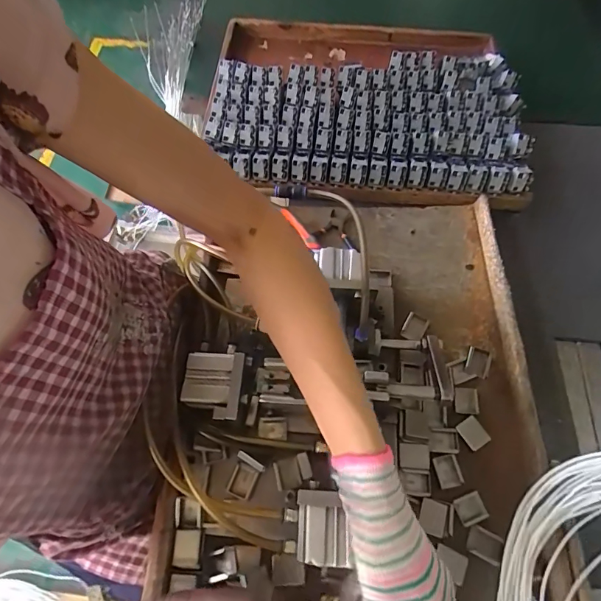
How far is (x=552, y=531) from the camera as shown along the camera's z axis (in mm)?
396

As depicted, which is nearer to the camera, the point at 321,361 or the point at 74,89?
the point at 74,89

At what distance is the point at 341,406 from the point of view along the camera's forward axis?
0.296 metres

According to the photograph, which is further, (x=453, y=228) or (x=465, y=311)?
(x=453, y=228)

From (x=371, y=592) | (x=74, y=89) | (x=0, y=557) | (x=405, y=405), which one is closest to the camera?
(x=74, y=89)

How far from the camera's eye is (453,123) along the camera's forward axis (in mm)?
634

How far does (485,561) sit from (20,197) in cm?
50.3

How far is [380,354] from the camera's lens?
47.4 centimetres

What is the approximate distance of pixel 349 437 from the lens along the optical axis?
29.4 cm

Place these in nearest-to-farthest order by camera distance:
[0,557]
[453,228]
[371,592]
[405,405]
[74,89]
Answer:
[74,89], [371,592], [405,405], [453,228], [0,557]

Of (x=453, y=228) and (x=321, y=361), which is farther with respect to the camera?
(x=453, y=228)

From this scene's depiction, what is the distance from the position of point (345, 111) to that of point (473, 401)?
45.1cm

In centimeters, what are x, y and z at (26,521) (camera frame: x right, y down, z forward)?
(-19.8, 16.0, 29.8)

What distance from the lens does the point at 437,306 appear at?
0.538 meters

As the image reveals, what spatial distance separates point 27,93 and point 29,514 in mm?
281

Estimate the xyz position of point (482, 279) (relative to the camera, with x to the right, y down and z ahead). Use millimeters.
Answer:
(244, -28, 550)

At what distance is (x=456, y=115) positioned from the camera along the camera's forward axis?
642 mm

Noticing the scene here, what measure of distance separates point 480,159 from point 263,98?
350 millimetres

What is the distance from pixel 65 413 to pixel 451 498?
381 mm

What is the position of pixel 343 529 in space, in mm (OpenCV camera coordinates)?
(37, 198, 355)

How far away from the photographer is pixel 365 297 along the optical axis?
1.460 feet

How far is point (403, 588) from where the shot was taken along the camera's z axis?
0.842 feet

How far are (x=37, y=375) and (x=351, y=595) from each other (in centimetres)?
28.9
